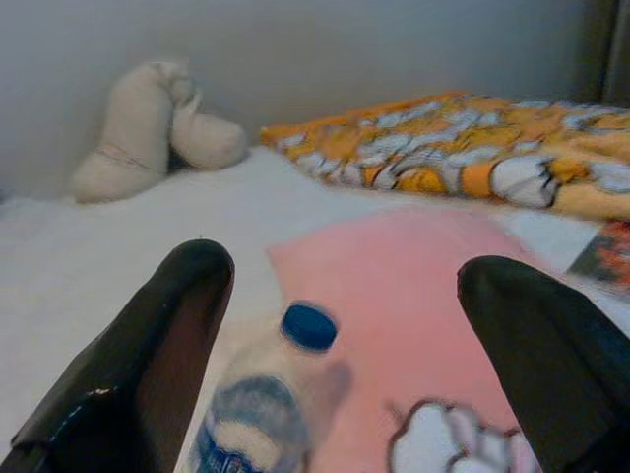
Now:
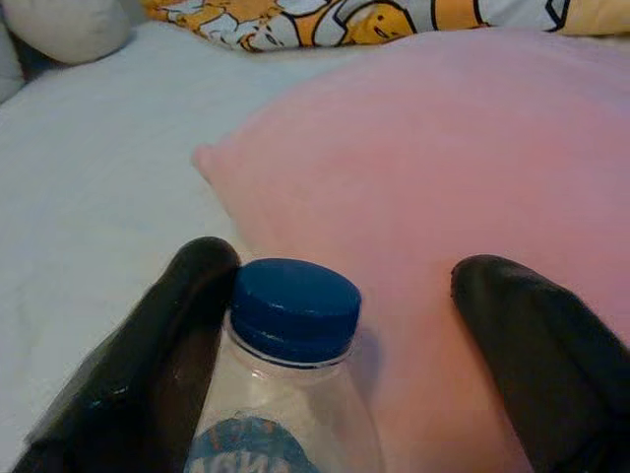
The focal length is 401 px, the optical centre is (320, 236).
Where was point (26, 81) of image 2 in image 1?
[167, 176]
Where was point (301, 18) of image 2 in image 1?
[366, 169]
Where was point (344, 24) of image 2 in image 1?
[396, 177]
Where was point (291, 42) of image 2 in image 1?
[356, 183]
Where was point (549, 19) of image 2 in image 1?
[541, 199]
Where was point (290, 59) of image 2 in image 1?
[353, 194]
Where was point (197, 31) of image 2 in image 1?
[294, 160]
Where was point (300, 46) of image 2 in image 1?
[363, 186]
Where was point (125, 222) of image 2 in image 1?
hidden
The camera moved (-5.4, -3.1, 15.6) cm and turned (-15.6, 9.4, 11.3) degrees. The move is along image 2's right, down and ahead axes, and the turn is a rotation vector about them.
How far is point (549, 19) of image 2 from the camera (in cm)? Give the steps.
In image 1: (541, 199)
Lens distortion: small
With the camera's turn undone = (541, 199) rotated by (15.6, -9.4, -11.3) degrees = (453, 53)
Shift in x = 453 − 549 = -96 px
Pixels from centre = 453 − 320 = 133 px
Depth = (focal length × move right − pixels from centre × move ahead) ÷ shift = (401 × (-5.4) − 133 × 15.6) ÷ (-96) = (-2165.4 − 2074.8) ÷ (-96) = -4240.2 ÷ (-96) = 44.2 cm
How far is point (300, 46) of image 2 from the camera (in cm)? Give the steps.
In image 1: (363, 186)
Lens distortion: small
With the camera's turn undone = (363, 186) rotated by (15.6, -9.4, -11.3) degrees = (275, 67)
Shift in x = 275 − 300 = -25 px
Pixels from centre = 275 − 320 = -45 px
Depth = (focal length × move right − pixels from centre × move ahead) ÷ shift = (401 × (-5.4) − (-45) × 15.6) ÷ (-25) = (-2165.4 − (-702)) ÷ (-25) = -1463.4 ÷ (-25) = 58.5 cm
